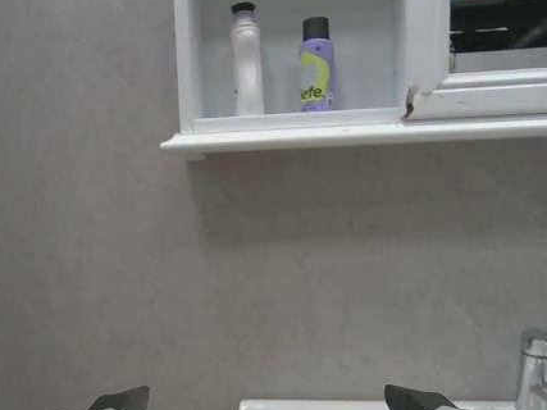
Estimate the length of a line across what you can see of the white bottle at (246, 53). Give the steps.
True size ≈ 13.7 cm
Opposite edges: (242, 3), (251, 115)
Apparent size = √((251 − 242)² + (115 − 3)²) = 112 px
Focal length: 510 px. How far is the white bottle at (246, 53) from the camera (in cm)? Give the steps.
Distance from the camera = focal length × true size / apparent size = 510 × 13.7 / 112 = 62.4 cm
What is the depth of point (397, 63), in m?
0.666
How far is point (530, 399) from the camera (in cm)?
62.6
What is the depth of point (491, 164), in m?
0.668
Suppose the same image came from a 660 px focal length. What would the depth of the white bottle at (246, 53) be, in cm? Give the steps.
Distance from the camera = focal length × true size / apparent size = 660 × 13.7 / 112 = 80.7 cm
